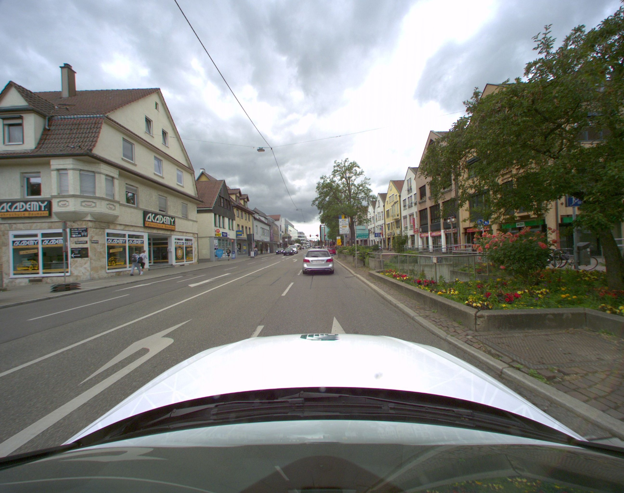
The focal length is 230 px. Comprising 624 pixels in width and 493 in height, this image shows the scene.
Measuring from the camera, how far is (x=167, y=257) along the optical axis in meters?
25.7

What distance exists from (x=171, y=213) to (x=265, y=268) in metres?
11.5

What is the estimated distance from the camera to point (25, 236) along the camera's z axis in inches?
562

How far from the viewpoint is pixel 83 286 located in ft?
37.6

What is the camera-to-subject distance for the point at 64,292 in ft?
32.7

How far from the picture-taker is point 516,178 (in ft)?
18.5

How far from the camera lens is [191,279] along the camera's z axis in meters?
12.5

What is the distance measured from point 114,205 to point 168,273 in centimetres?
542

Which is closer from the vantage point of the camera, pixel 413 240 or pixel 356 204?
pixel 356 204

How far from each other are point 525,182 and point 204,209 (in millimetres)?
31262

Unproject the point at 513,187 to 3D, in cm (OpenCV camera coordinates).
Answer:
(441, -127, 521)

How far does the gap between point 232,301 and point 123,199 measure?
598 inches

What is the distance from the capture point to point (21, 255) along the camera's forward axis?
14112 mm

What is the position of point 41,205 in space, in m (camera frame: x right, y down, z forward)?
(-15.97, -2.24, 13.55)

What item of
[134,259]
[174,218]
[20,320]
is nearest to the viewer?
[20,320]

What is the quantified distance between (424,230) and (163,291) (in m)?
33.4

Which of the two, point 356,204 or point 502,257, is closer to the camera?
point 502,257

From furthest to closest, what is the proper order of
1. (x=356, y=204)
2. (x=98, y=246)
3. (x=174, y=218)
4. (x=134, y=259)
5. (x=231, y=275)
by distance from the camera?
1. (x=356, y=204)
2. (x=174, y=218)
3. (x=134, y=259)
4. (x=98, y=246)
5. (x=231, y=275)

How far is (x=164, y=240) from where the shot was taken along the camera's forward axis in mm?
25768

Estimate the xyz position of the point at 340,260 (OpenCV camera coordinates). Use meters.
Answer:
(2.53, 1.59, 25.00)

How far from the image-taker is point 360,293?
774 cm

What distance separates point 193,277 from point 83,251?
643 cm

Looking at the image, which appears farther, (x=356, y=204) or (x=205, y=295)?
(x=356, y=204)
